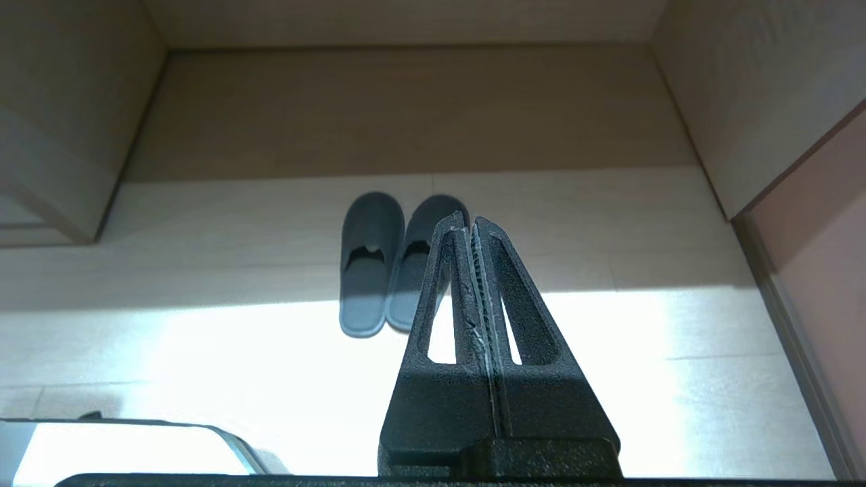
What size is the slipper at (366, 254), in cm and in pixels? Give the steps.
Real size: about 26.5 cm
Endpoints: (350, 335), (380, 192)
Size in pixels = sqrt((380 - 350)^2 + (335 - 192)^2) = 146 px
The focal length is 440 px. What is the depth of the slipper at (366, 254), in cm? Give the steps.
Depth = focal length * real size / size in pixels = 440 * 26.5 / 146 = 79.9 cm
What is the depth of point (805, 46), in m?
0.631
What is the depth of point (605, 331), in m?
0.713
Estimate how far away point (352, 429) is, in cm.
64.0
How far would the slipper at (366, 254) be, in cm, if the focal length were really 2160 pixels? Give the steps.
Depth = focal length * real size / size in pixels = 2160 * 26.5 / 146 = 392.1 cm
